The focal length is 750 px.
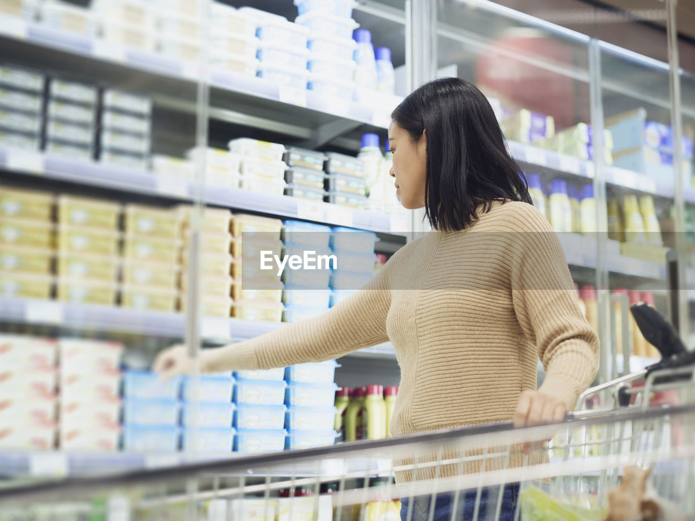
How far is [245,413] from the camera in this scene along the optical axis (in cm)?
222

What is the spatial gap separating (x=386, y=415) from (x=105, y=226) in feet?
5.24

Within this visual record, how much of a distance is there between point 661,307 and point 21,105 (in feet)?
8.20

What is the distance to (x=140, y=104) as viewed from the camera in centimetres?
113

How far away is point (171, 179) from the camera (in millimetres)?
1134

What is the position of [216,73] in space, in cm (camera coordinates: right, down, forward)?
(-38, -54, 219)

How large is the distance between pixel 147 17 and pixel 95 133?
7.8 inches

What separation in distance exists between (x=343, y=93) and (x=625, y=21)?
130 cm

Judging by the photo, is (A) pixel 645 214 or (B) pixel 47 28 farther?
(A) pixel 645 214

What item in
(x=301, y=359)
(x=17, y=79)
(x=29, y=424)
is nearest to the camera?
(x=29, y=424)

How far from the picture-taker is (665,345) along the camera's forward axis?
1146 mm

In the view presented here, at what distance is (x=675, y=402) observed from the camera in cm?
107

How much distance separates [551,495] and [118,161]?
2.98 ft

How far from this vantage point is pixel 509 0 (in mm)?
2965

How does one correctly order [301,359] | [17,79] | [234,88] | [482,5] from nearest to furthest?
[17,79] → [301,359] → [234,88] → [482,5]

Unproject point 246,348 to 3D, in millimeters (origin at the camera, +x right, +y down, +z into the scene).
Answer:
(-214, 188, 1608)

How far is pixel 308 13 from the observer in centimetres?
253

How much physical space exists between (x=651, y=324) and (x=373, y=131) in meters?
1.71

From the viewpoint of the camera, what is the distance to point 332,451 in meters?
1.23

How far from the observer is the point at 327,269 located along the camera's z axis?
249cm

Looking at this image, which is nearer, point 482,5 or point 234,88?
point 234,88

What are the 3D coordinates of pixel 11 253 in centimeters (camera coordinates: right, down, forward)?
(-48, -1, 108)

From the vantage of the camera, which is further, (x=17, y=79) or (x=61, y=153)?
(x=17, y=79)
